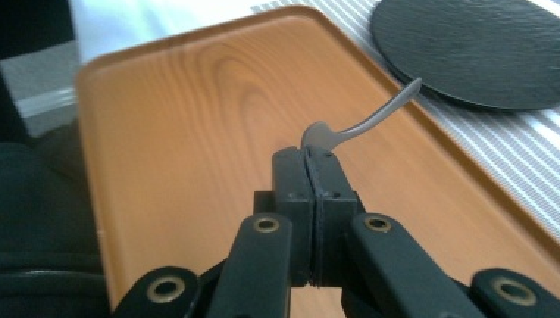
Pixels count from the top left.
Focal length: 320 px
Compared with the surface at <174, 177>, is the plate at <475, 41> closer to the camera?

No

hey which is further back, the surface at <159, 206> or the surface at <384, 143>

The surface at <384, 143>

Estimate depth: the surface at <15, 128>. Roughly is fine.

Roughly 46 cm

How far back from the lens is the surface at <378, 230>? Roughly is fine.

Roughly 7 cm

